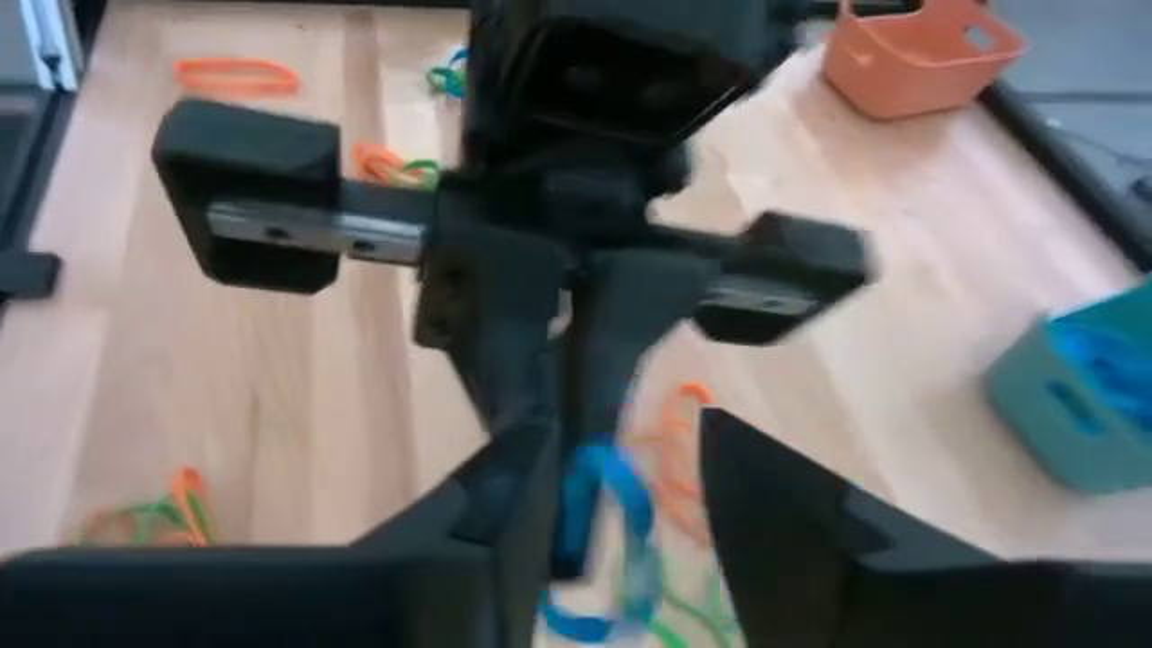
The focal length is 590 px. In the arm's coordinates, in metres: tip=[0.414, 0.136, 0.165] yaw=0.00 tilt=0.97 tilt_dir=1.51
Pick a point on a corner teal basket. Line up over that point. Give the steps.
Corner teal basket: at (1089, 443)
Where the gripper would land: (618, 470)
Gap right in the picture: about 0.265 m
Gap up in the picture: about 0.074 m
Picture right, in the arm's axes = (cos(yaw), sin(yaw)) = (cos(0.00), sin(0.00)) = (1.000, 0.000)
Picture up, in the arm's axes = (-sin(yaw), cos(yaw)) = (0.000, 1.000)
Move = gap right * picture right + gap up * picture up = 0.265 * (1.000, 0.000) + 0.074 * (0.000, 1.000) = (0.265, 0.074) m
Target = tip + move = (0.414, 0.136) + (0.265, 0.074) = (0.679, 0.210) m
Length of the move = sqrt(0.265^2 + 0.074^2) = 0.275 m
Lined up already (within 0.02 m)? 0.275 >= 0.02, so no
